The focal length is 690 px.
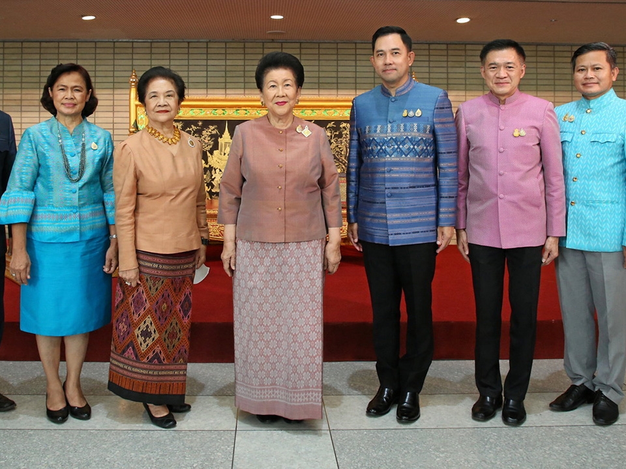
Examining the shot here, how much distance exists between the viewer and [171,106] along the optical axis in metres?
2.64

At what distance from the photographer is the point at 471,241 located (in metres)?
2.89

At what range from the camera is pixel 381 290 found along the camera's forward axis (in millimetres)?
2913

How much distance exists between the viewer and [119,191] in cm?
265

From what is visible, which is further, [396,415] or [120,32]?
[120,32]

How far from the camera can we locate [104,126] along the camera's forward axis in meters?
6.58

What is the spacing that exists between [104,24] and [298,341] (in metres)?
4.08

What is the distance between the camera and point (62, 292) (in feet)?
9.00

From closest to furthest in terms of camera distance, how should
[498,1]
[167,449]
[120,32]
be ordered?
[167,449], [498,1], [120,32]

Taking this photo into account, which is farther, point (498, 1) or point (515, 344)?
point (498, 1)

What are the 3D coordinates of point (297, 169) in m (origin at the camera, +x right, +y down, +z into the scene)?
(-0.06, -0.25, 2.65)

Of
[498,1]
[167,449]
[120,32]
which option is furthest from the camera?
[120,32]

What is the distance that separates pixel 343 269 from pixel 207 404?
242cm

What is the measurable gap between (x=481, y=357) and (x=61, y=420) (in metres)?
1.76

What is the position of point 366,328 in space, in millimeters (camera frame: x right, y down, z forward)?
(281, 501, 3673)

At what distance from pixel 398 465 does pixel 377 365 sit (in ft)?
1.97

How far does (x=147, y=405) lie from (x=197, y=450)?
1.29ft

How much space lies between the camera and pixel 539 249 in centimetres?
285

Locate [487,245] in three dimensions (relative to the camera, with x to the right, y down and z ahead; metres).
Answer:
(0.71, 0.05, 2.85)

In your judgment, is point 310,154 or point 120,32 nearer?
point 310,154

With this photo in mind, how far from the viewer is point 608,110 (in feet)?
9.46

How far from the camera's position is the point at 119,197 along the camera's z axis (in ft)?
8.71

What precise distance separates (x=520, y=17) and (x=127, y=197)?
413 centimetres
